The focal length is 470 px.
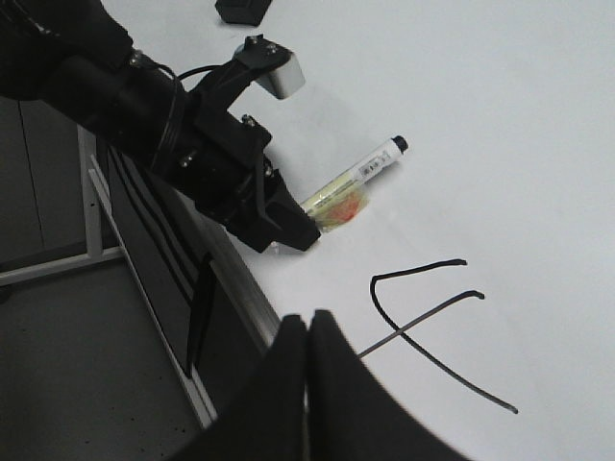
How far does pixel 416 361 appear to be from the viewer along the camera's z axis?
12.62 inches

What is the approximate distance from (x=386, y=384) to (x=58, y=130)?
96.2 centimetres

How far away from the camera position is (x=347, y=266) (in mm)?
366

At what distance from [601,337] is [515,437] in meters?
0.078

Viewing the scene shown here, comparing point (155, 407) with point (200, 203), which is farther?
point (155, 407)

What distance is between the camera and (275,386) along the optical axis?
7.9 cm

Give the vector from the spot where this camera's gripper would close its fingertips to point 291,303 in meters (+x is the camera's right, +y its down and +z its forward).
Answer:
(-0.016, 0.034, 0.255)

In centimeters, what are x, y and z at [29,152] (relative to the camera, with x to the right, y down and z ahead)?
(-61.3, -14.8, 103.1)

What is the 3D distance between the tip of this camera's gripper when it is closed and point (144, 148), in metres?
0.209

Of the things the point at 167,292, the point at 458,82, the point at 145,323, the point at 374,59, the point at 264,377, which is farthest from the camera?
the point at 145,323

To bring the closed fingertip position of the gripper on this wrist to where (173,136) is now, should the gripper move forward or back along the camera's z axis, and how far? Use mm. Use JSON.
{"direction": "forward", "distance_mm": 164}

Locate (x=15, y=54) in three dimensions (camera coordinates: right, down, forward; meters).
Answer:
(-0.148, -0.083, 0.237)

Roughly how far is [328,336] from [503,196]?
27.6 centimetres

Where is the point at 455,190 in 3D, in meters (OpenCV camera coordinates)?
(0.107, -0.022, 0.352)

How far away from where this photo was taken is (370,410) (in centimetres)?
7.2

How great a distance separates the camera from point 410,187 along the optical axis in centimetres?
36.8

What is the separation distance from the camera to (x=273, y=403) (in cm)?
7.4

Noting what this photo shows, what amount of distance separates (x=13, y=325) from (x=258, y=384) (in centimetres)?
140.0

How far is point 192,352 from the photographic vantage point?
2.294 ft

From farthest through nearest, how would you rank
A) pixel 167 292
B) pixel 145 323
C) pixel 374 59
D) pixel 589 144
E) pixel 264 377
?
pixel 145 323, pixel 167 292, pixel 374 59, pixel 589 144, pixel 264 377

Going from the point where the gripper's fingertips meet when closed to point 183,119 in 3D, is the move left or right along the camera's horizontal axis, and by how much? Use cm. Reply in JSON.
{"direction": "left", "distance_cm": 7.8}

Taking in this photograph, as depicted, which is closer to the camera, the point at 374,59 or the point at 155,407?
the point at 374,59

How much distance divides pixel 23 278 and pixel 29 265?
38 mm

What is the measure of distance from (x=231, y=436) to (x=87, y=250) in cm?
137.7

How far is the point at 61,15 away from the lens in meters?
0.233

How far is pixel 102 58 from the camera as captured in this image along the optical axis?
25.1 cm

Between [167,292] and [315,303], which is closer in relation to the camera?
[315,303]
